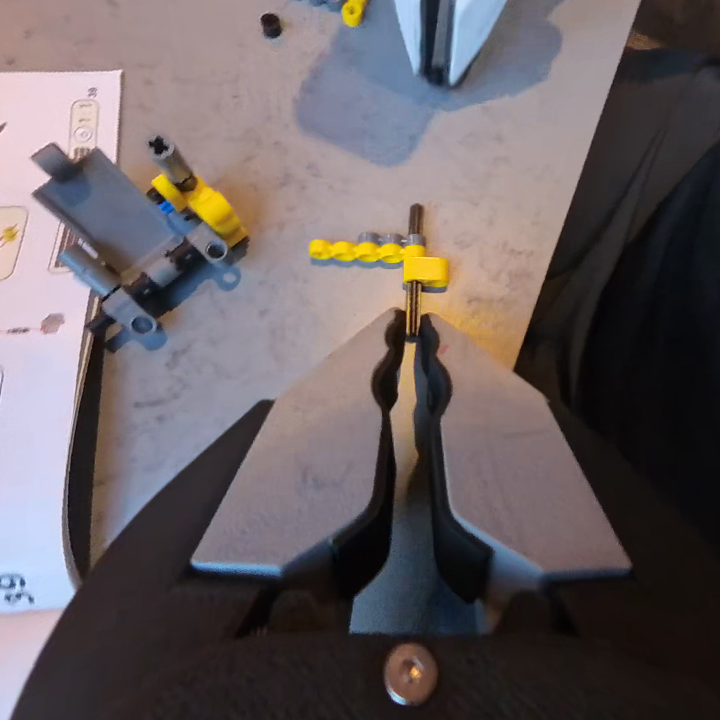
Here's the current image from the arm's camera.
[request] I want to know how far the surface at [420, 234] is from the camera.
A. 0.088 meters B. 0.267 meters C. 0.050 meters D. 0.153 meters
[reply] D
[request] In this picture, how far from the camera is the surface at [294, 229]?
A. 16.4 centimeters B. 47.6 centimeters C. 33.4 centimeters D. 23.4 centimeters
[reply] A
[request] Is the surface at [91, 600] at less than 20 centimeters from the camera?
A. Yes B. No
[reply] A
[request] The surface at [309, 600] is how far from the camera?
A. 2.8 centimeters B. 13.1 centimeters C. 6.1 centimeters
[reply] C
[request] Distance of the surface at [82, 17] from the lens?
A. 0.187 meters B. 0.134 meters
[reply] A
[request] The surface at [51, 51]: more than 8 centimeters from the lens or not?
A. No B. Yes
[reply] B
